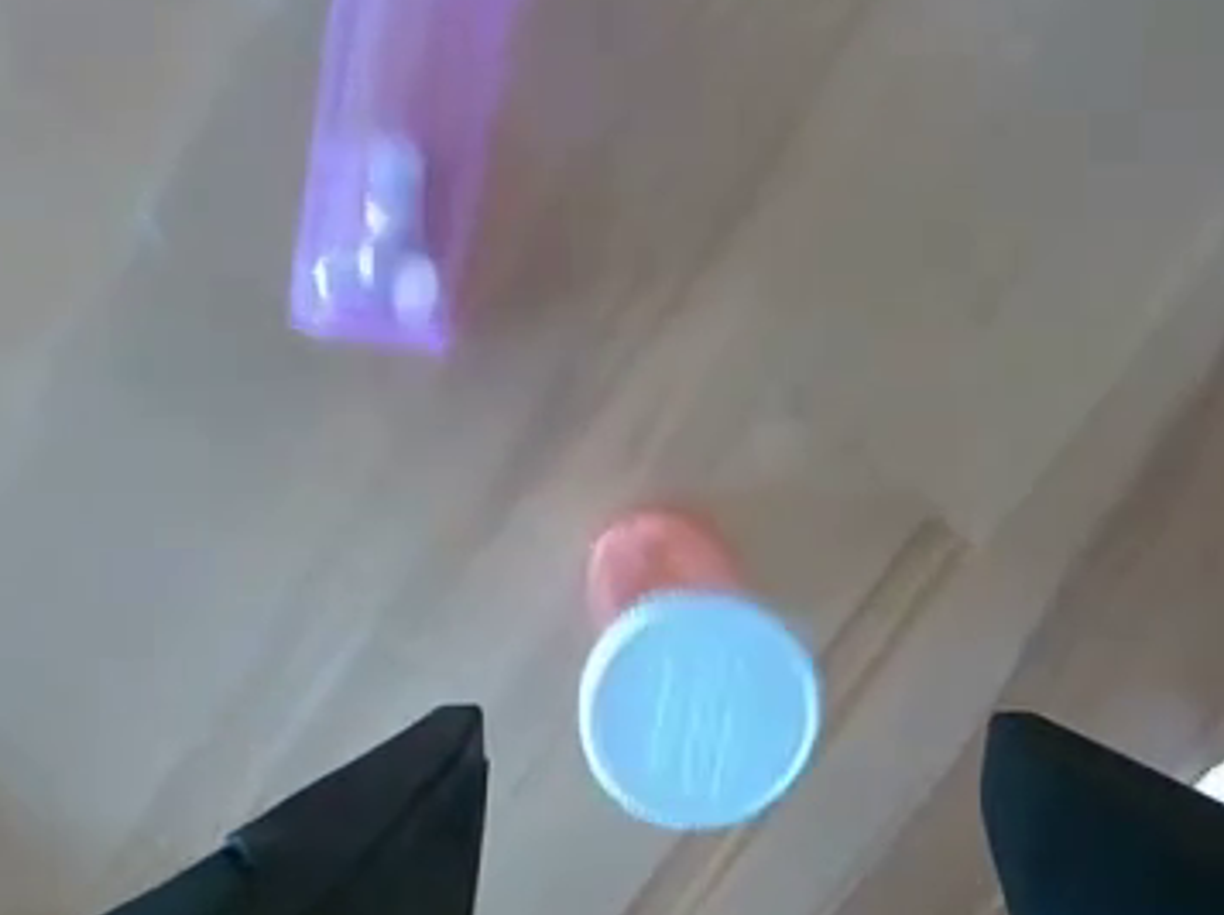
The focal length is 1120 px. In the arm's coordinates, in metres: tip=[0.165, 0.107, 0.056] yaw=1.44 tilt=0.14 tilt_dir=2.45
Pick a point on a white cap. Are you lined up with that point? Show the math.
White cap: at (697, 683)
Spot straight below the gripper: (748, 741)
Error right in the picture ~ -0.005 m
Error up in the picture ~ 0.006 m
Picture right, in the arm's axes = (cos(yaw), sin(yaw)) = (cos(1.44), sin(1.44)) = (0.130, 0.991)
Picture up, in the arm's axes = (-sin(yaw), cos(yaw)) = (-0.991, 0.130)
Move = error right * picture right + error up * picture up = -0.005 * (0.130, 0.991) + 0.006 * (-0.991, 0.130) = (-0.007, -0.004) m
New position = tip + move = (0.165, 0.107) + (-0.007, -0.004) = (0.158, 0.103) m
Distance to move = sqrt((-0.007)**2 + (-0.004)**2) = 0.008 m
Lined up (within 0.02 m)? 0.008 < 0.02, so yes
